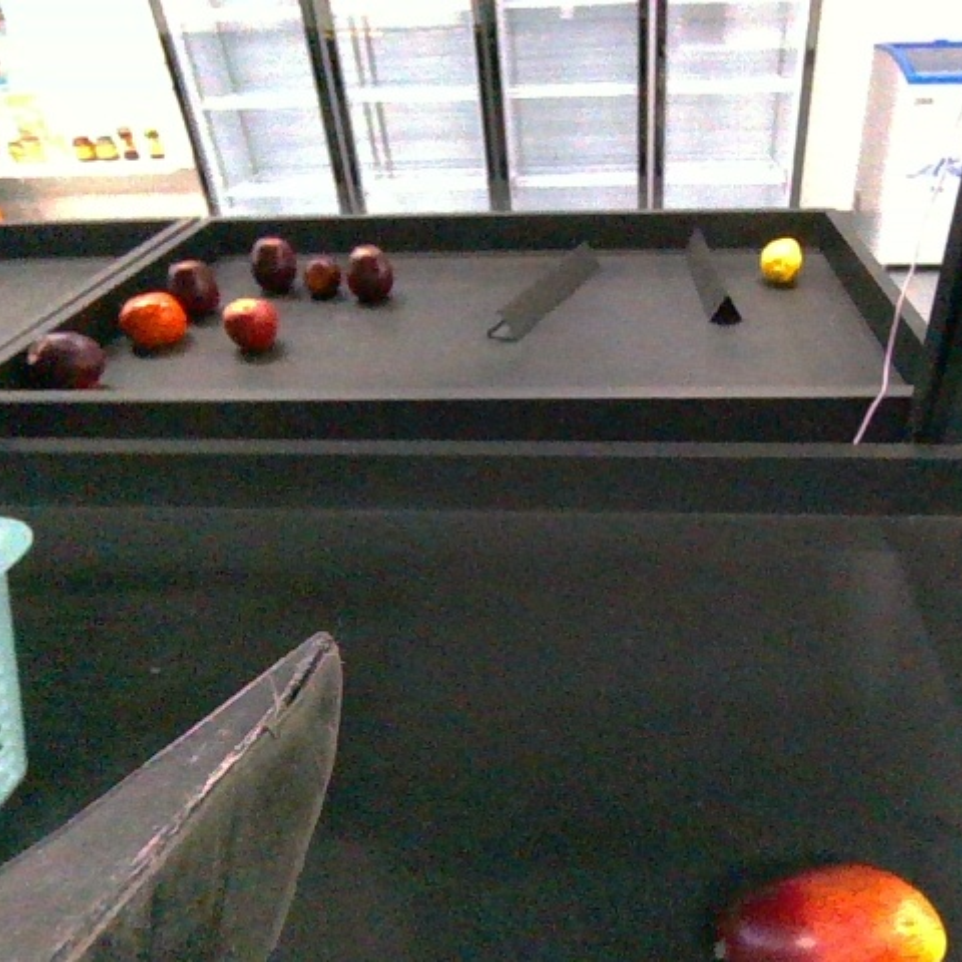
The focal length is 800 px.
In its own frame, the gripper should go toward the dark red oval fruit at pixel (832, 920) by 10.6 cm to the right and 31.3 cm down.
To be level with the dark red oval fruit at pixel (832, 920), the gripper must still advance 15.8 cm.
